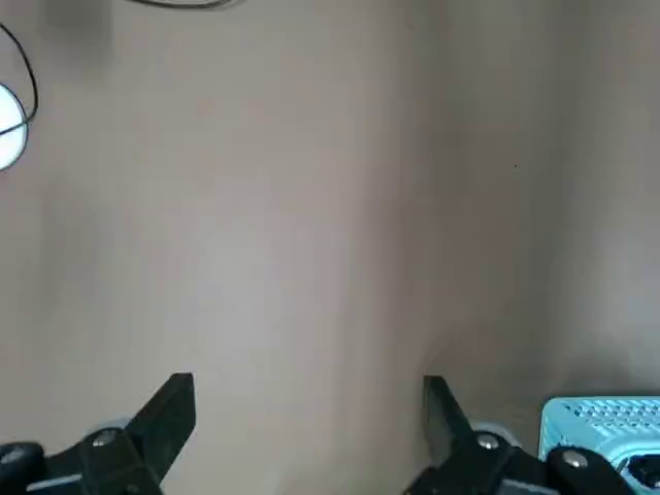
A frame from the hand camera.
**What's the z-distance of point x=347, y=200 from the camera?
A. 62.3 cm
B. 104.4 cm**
A. 62.3 cm

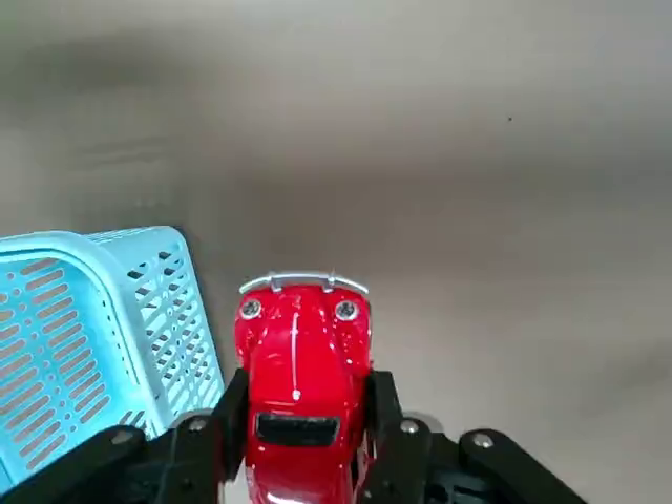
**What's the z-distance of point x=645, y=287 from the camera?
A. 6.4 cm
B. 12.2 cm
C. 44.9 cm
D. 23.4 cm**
C. 44.9 cm

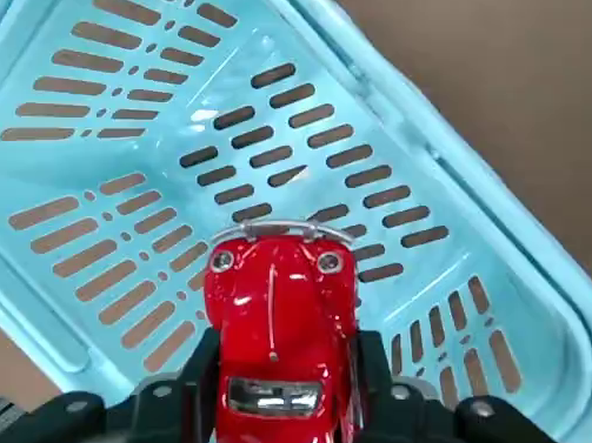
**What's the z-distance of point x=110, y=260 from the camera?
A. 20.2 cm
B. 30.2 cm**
B. 30.2 cm

